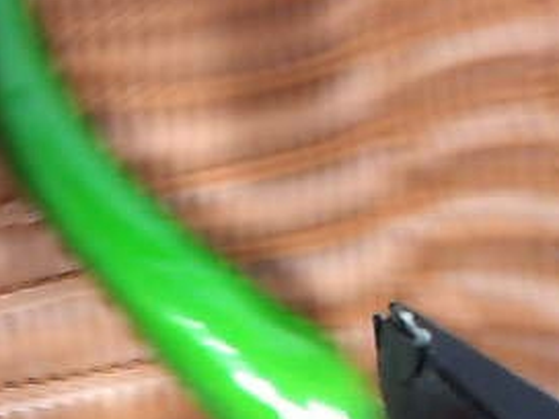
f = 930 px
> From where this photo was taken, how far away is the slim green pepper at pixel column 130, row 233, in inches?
around 7.7 inches
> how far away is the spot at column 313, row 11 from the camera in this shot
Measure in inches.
around 9.5 inches
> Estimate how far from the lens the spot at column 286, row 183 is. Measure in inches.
around 9.4 inches
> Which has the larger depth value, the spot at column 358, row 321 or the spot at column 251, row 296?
the spot at column 358, row 321
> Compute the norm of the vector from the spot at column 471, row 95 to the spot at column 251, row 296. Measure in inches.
around 2.9 inches
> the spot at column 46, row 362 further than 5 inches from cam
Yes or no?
yes
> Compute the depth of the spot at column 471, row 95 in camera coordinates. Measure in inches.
around 9.0 inches
